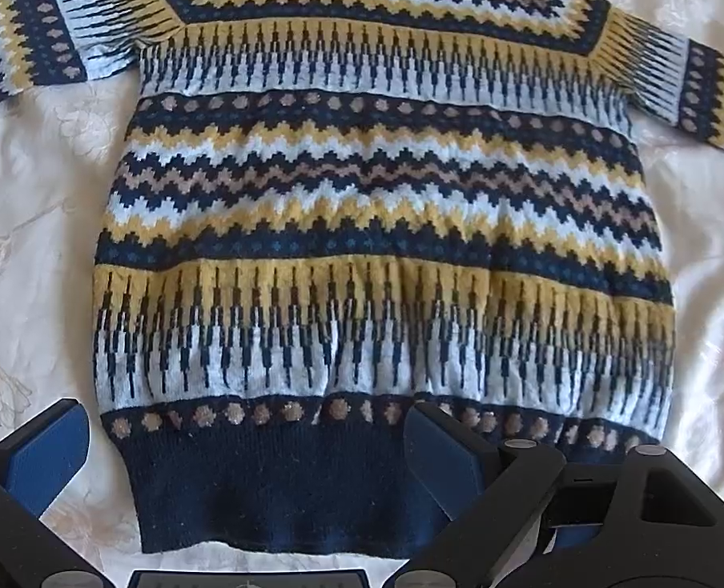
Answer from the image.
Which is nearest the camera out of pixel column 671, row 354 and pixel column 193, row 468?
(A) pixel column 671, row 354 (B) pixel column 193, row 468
B
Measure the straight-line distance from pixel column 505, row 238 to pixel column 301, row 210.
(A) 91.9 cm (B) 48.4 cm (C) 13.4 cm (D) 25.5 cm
C
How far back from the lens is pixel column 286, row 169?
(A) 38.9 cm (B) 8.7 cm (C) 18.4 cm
A
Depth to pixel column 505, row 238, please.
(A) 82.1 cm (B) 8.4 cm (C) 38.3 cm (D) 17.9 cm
C
